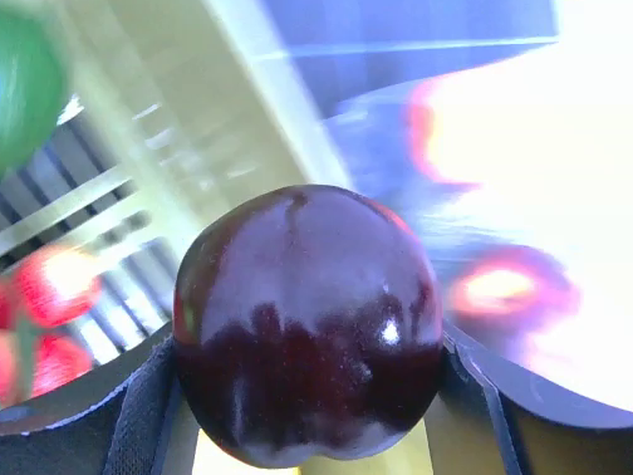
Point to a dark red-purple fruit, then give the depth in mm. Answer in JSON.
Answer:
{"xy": [308, 312], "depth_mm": 92}

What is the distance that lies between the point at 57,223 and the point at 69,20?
4.44 inches

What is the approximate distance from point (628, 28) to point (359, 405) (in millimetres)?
618

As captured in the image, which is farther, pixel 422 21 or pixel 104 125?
pixel 422 21

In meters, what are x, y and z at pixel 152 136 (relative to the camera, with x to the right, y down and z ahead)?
(-0.097, -0.060, 0.296)

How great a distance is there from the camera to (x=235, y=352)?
9.3cm

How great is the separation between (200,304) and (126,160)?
8.74 inches

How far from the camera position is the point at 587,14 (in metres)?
0.509

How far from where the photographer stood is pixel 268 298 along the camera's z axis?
9.3 centimetres

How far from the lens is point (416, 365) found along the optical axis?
0.099 m

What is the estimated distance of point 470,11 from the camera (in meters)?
0.430

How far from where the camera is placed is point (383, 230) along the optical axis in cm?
10.1

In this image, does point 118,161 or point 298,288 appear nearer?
point 298,288

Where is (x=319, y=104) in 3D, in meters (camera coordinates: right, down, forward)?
(0.002, -0.096, 0.362)

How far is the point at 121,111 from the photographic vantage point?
0.290 m

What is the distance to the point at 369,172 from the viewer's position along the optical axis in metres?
0.374

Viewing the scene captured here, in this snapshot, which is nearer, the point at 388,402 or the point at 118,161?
the point at 388,402

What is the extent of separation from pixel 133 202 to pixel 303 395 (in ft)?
0.762
